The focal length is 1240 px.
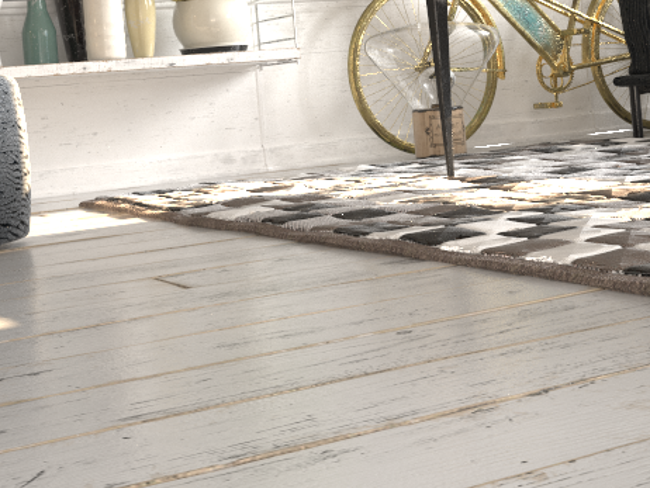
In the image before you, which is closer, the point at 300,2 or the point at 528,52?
the point at 300,2

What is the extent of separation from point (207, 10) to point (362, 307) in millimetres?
2379

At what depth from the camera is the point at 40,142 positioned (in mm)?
3771

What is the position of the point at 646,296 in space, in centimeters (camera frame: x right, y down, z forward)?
(36, 6, 141)

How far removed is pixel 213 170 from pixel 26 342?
103 inches

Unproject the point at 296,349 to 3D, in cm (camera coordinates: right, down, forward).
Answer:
(-3, 10, 128)

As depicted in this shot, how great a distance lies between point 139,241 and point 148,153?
1604 mm

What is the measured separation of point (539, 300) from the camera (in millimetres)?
1430

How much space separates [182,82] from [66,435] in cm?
303

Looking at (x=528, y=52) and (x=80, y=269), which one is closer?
(x=80, y=269)

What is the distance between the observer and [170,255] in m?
2.13

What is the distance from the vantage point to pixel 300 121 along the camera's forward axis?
4.18 m

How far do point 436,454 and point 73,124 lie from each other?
3086mm

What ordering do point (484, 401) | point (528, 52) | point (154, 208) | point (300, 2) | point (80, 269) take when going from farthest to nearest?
1. point (528, 52)
2. point (300, 2)
3. point (154, 208)
4. point (80, 269)
5. point (484, 401)

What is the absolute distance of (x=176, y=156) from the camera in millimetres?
3974

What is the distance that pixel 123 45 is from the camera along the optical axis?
357 centimetres

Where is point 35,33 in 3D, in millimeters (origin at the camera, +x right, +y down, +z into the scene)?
(-835, -606, 3544)

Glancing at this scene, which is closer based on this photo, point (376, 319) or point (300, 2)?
point (376, 319)

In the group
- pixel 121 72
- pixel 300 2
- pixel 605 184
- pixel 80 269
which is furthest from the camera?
pixel 300 2

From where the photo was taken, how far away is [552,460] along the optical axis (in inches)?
33.9

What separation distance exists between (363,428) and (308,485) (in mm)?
132

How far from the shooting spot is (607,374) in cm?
107

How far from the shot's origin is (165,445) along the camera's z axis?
971mm
